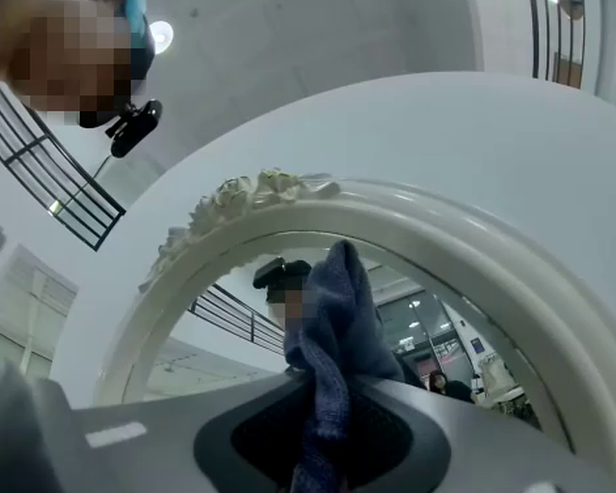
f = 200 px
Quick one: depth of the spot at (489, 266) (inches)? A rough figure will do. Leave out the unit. 3
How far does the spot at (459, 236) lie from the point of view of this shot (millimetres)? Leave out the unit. 97
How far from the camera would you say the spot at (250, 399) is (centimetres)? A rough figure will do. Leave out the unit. 6
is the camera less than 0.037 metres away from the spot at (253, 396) no
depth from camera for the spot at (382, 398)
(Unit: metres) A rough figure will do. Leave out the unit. 0.07
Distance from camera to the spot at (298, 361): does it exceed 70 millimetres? yes
